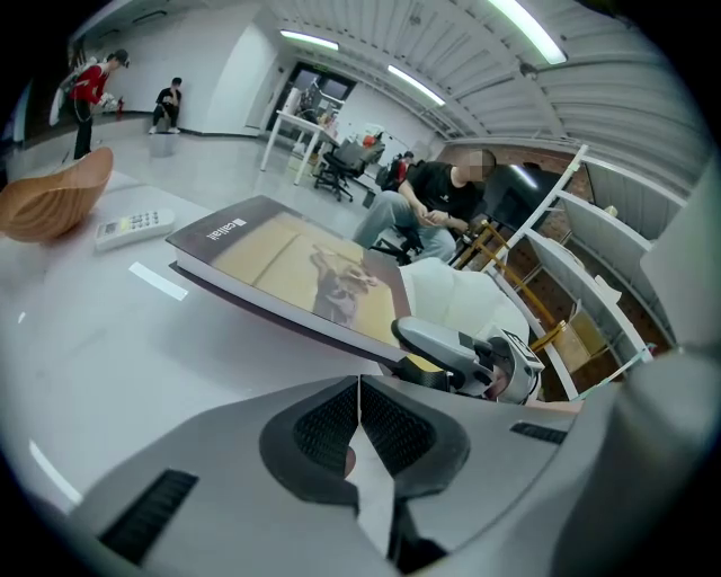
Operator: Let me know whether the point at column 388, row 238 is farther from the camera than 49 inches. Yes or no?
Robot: yes
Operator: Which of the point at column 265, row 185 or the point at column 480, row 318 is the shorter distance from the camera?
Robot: The point at column 480, row 318 is the nearer one.
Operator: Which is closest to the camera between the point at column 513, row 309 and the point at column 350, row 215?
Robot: Should be the point at column 513, row 309.
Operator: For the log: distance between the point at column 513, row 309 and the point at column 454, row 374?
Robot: I get 25.8 inches.
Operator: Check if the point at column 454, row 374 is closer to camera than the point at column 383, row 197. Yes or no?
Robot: yes
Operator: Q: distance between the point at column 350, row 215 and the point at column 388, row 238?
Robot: Around 22.1 inches, point to point.
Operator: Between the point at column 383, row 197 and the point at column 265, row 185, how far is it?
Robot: 53.6 inches or so.
